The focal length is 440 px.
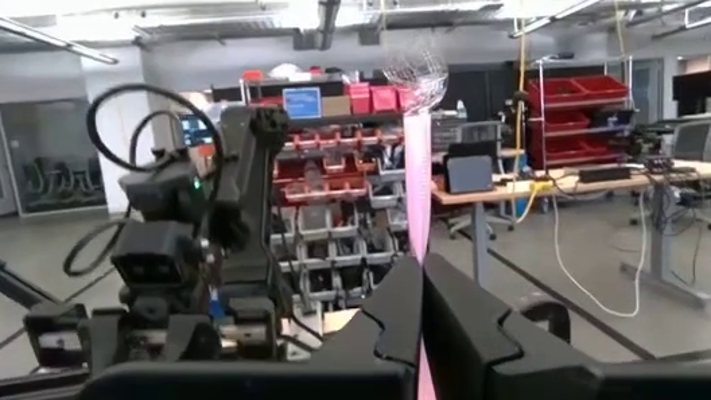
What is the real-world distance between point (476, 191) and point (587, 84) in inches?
132.42

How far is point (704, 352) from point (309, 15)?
4343 mm

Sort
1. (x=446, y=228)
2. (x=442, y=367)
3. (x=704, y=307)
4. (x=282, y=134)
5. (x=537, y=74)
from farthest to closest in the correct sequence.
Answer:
(x=537, y=74), (x=446, y=228), (x=704, y=307), (x=282, y=134), (x=442, y=367)

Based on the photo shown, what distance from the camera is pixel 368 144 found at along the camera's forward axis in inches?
85.21

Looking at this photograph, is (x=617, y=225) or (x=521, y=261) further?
(x=617, y=225)

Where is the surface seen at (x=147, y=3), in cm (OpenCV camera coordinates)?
(-198.4, -187.9, 419.3)

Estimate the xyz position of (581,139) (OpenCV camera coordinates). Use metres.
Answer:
(2.420, -0.651, 4.550)

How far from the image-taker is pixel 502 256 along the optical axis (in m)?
3.52

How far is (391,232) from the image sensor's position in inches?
87.92

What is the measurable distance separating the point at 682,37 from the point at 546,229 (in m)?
3.14

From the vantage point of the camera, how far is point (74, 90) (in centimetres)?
500.5

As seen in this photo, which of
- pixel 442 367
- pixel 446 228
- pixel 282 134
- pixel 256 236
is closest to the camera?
pixel 442 367

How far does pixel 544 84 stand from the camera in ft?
15.24

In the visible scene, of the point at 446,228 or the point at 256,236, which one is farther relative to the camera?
the point at 446,228

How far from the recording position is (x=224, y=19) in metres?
4.58

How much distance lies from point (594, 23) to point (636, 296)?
148.76 inches

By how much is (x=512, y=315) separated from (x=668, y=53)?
6.39 meters

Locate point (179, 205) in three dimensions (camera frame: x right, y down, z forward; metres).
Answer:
(-0.150, 0.004, 0.378)

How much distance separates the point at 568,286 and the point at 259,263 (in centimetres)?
277.8

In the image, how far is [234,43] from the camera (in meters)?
5.10

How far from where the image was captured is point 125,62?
505.7 cm

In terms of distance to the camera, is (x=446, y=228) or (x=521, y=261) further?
(x=446, y=228)

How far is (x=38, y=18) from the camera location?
4.33m
